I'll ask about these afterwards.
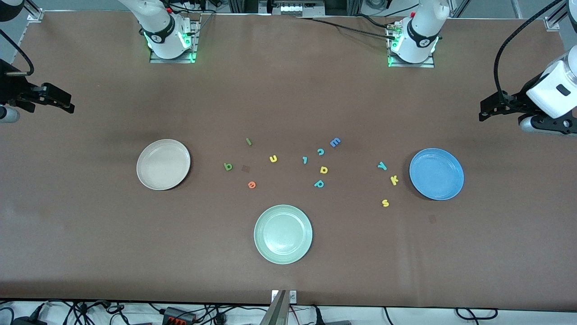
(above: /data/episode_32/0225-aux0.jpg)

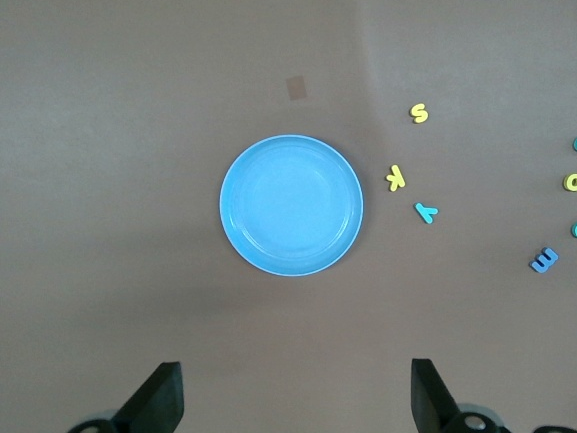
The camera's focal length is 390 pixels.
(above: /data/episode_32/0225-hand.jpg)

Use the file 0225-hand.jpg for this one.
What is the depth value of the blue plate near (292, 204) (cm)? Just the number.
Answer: 55.4
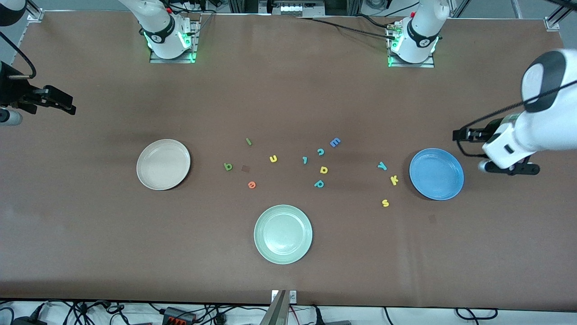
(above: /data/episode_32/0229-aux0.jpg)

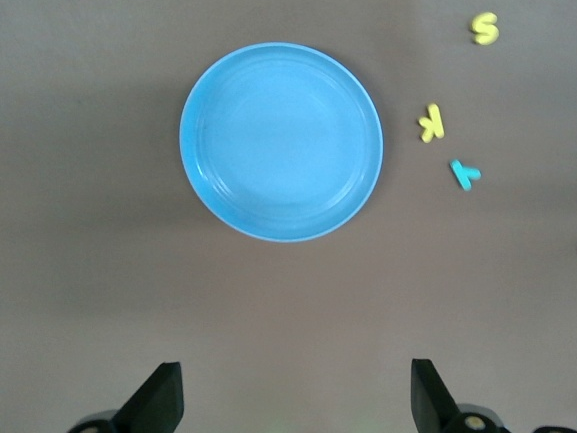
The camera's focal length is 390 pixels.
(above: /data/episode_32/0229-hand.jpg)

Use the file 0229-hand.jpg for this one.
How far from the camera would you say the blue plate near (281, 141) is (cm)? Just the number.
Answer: 39.4
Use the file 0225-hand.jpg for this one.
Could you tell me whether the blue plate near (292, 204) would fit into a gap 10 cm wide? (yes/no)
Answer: no
